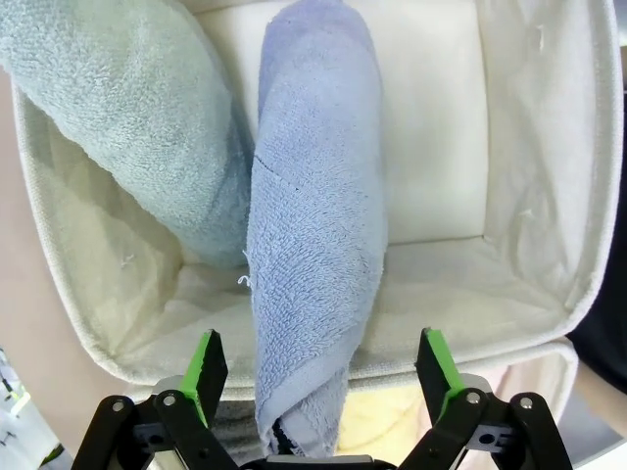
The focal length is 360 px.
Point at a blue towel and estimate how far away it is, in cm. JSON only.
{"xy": [316, 227], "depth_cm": 13.4}
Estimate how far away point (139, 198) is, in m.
0.169
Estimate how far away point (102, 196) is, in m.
0.178
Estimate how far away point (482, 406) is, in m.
0.087
